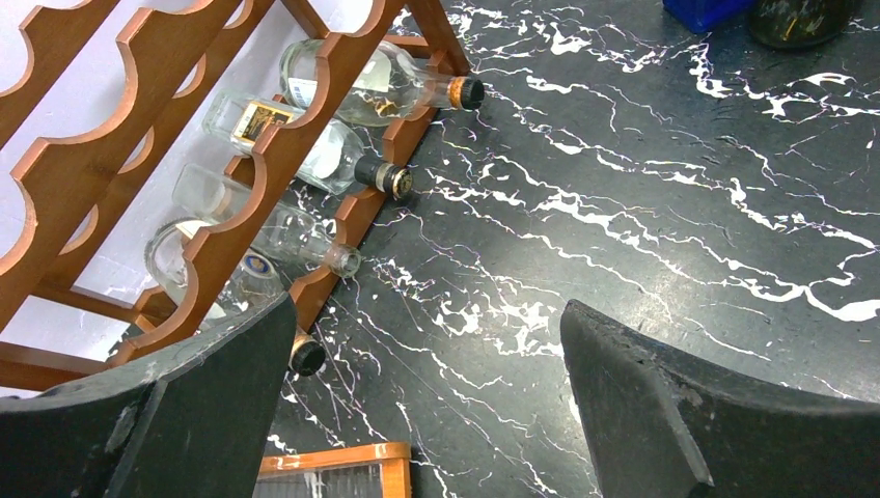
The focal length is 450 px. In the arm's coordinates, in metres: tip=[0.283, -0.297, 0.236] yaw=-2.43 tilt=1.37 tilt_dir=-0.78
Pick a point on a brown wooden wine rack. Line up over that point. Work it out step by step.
Brown wooden wine rack: at (169, 42)
Spot straight below the gripper: (545, 404)
Error right in the picture ≈ -0.159 m
Error up in the picture ≈ 0.183 m
Picture right, in the arm's axes = (cos(yaw), sin(yaw)) = (cos(-2.43), sin(-2.43)) = (-0.757, -0.653)
Picture up, in the arm's axes = (-sin(yaw), cos(yaw)) = (0.653, -0.757)
Move = error right × picture right + error up × picture up = -0.159 × (-0.757, -0.653) + 0.183 × (0.653, -0.757) = (0.240, -0.035) m
Goal = tip + move = (0.283, -0.297) + (0.240, -0.035) = (0.523, -0.332) m
Distance to move = √(0.240² + (-0.035)²) = 0.243 m
Lined up already (within 0.02 m)? 0.243 ≥ 0.02, so no
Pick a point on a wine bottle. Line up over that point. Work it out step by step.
Wine bottle: at (395, 85)
Spot straight below the gripper: (545, 404)
Error right in the picture ≈ -0.125 m
Error up in the picture ≈ 0.357 m
Picture right, in the arm's axes = (cos(yaw), sin(yaw)) = (cos(-2.43), sin(-2.43)) = (-0.757, -0.653)
Picture up, in the arm's axes = (-sin(yaw), cos(yaw)) = (0.653, -0.757)
Move = error right × picture right + error up × picture up = -0.125 × (-0.757, -0.653) + 0.357 × (0.653, -0.757) = (0.328, -0.189) m
Goal = tip + move = (0.283, -0.297) + (0.328, -0.189) = (0.611, -0.486) m
Distance to move = √(0.328² + (-0.189)²) = 0.379 m
Lined up already (within 0.02 m)? 0.379 ≥ 0.02, so no
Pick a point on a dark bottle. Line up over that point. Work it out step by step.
Dark bottle: at (790, 23)
Spot straight below the gripper: (545, 404)
Error right in the picture ≈ 0.225 m
Error up in the picture ≈ 0.261 m
Picture right, in the arm's axes = (cos(yaw), sin(yaw)) = (cos(-2.43), sin(-2.43)) = (-0.757, -0.653)
Picture up, in the arm's axes = (-sin(yaw), cos(yaw)) = (0.653, -0.757)
Move = error right × picture right + error up × picture up = 0.225 × (-0.757, -0.653) + 0.261 × (0.653, -0.757) = (0.000, -0.345) m
Goal = tip + move = (0.283, -0.297) + (0.000, -0.345) = (0.283, -0.642) m
Distance to move = √(0.000² + (-0.345)²) = 0.345 m
Lined up already (within 0.02 m)? 0.345 ≥ 0.02, so no
